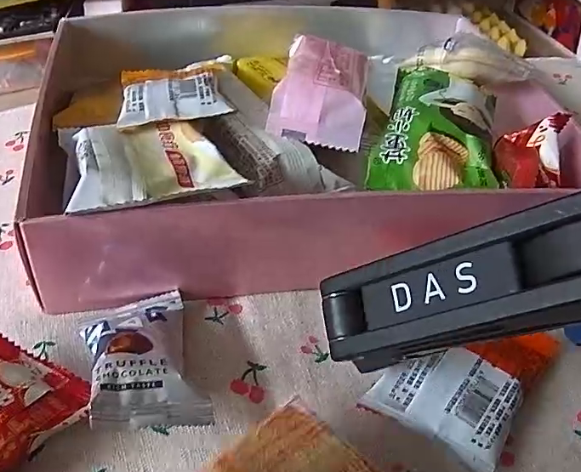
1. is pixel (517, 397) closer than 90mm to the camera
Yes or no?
No.
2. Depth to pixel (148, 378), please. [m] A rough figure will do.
0.18m.
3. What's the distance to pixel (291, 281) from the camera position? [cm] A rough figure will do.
23cm.
